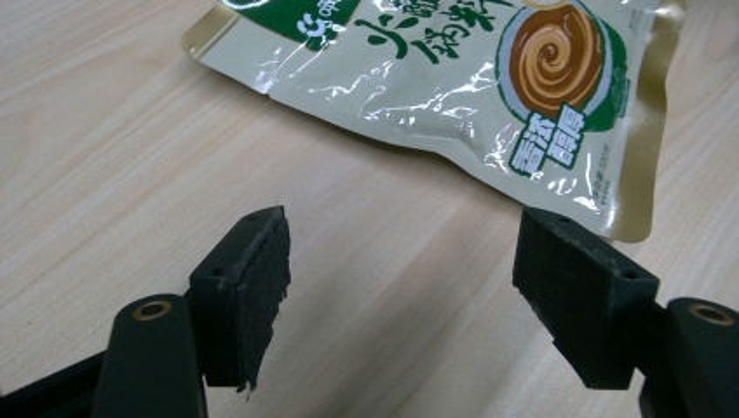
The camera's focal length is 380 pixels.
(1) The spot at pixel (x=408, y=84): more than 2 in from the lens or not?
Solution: Yes.
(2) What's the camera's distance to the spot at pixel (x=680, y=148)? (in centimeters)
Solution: 15.8 cm.
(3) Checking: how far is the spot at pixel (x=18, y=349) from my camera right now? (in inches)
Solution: 4.7 in.
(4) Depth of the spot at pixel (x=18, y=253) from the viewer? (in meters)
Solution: 0.130 m.
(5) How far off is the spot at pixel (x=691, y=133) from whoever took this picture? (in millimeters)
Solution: 161 mm.
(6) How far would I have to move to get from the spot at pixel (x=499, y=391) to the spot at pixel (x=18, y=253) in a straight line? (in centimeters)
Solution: 16.9 cm.
